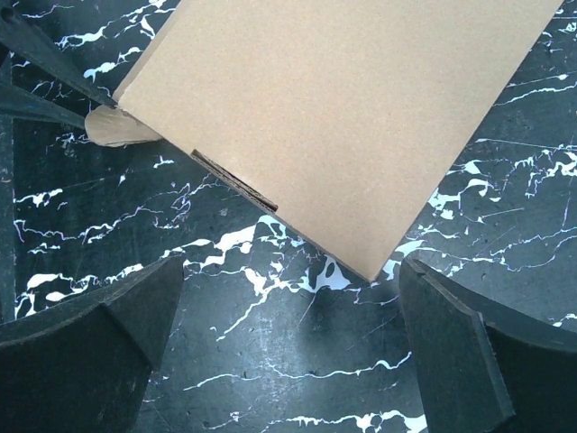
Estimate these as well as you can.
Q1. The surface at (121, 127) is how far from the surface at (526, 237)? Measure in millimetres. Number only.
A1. 280

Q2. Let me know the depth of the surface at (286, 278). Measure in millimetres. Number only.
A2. 259

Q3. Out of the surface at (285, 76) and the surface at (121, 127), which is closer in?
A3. surface at (285, 76)

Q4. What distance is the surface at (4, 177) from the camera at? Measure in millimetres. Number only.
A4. 329

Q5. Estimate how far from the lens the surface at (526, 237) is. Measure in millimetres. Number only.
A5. 229

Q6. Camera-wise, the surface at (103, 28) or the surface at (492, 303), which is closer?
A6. surface at (492, 303)

